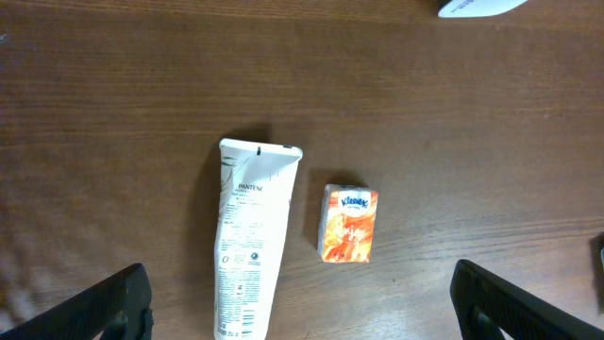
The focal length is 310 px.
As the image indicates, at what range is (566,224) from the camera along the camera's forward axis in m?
0.419

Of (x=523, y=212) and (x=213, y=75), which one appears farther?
(x=523, y=212)

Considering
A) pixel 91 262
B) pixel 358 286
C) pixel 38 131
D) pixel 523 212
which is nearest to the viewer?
pixel 38 131

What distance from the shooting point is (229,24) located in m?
0.268

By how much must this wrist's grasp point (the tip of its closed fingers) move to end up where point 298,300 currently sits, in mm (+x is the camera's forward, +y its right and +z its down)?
(237, -3, 107)

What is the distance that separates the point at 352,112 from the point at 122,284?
0.871ft

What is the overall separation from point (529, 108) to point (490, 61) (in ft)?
0.273

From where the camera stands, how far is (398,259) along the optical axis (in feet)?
1.170

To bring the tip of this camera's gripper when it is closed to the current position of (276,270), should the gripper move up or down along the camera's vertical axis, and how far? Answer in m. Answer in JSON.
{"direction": "down", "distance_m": 0.059}

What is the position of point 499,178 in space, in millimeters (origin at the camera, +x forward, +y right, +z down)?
(374, 243, 10)

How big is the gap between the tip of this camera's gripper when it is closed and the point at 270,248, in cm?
19.0

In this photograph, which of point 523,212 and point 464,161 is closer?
point 464,161

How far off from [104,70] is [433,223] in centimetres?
36.6

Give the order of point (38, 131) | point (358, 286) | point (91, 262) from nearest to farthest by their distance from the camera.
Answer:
point (38, 131), point (91, 262), point (358, 286)

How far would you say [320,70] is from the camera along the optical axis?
0.295 m

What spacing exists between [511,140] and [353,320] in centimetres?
28.7

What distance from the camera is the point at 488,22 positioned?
33.2 centimetres

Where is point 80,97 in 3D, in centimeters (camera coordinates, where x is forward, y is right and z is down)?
(24.9, -18.2, -6.0)

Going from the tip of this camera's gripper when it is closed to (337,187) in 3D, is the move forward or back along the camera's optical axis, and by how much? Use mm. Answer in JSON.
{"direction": "forward", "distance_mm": 206}

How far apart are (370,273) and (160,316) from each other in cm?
22.4

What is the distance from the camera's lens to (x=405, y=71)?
0.317 metres

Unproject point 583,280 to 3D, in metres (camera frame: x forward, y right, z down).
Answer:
(0.448, 0.415, 0.162)

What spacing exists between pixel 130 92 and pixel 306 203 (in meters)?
0.188

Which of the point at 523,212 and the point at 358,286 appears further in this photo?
the point at 523,212

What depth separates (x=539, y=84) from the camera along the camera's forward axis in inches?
14.37

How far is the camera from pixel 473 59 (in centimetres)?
33.5

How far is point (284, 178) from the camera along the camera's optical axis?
26.9cm
